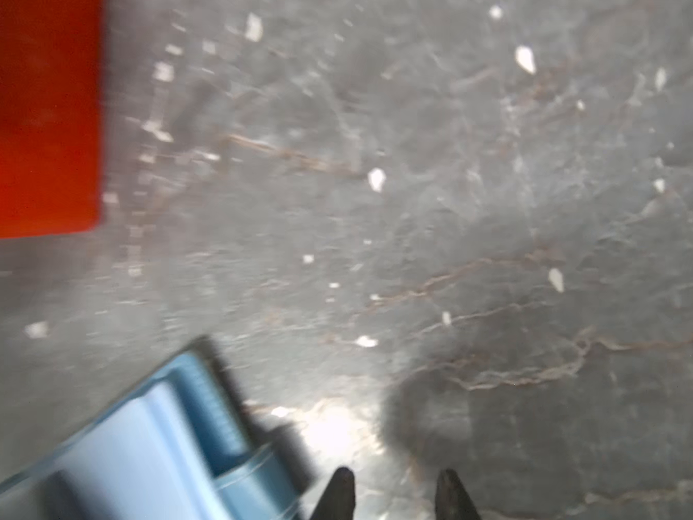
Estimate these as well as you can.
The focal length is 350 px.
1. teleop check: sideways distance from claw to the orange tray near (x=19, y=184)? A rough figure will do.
Seen from the wrist camera, the orange tray is offset from the fingertips by 4 inches left.
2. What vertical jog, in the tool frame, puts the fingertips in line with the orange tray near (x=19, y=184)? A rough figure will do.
The TCP, moving up or down in the gripper's frame to center on the orange tray near (x=19, y=184), needs to go 3 inches up.
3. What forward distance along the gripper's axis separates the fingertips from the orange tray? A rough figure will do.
The fingertips would draw level with the orange tray after a forward move of 2 inches.
